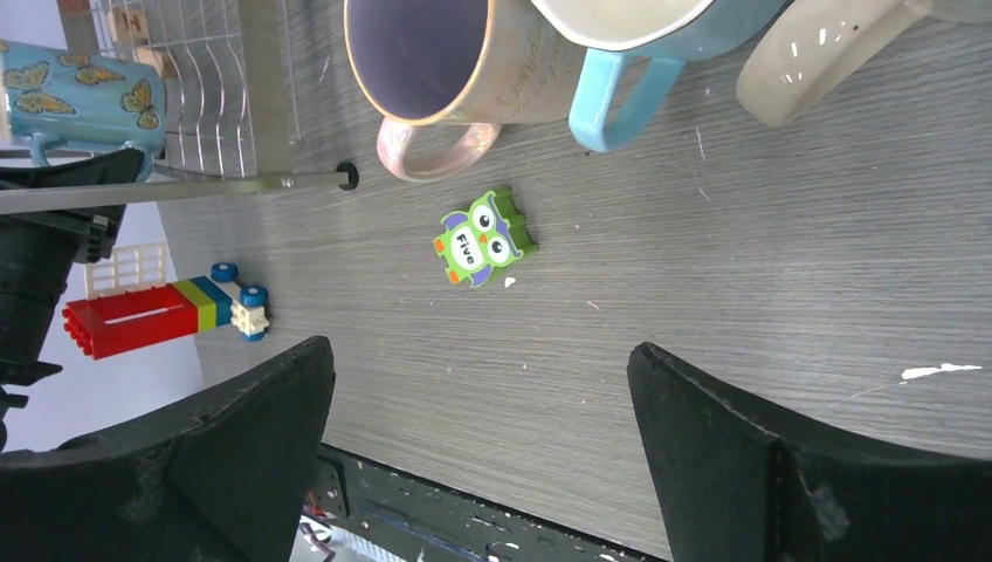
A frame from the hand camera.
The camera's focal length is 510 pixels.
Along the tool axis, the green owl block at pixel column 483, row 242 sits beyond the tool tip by 15.9cm.
